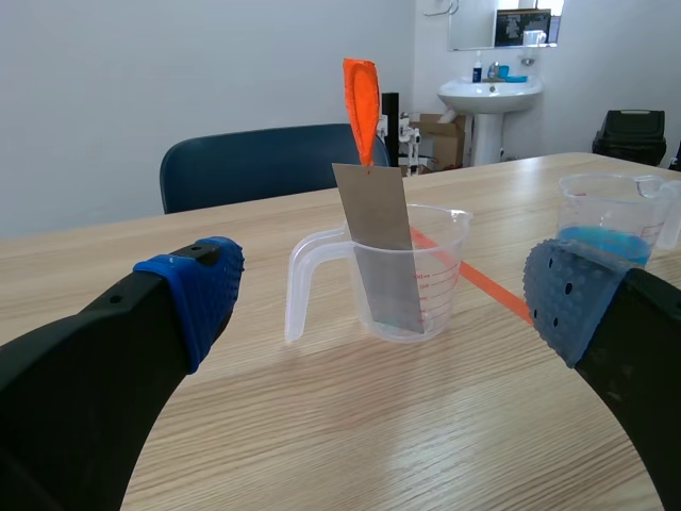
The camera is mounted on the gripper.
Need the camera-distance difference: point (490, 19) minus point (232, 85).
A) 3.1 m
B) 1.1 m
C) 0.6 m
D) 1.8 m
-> B
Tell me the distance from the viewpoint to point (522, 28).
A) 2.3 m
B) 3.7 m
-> A
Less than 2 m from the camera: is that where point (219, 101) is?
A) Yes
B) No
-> A
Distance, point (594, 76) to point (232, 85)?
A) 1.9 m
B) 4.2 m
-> A
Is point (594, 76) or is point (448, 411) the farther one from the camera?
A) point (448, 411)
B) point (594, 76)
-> B
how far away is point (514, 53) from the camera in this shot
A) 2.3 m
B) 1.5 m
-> A
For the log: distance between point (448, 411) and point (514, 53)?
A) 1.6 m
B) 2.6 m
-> B
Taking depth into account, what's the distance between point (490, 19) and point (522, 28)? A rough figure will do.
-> 0.2 m.
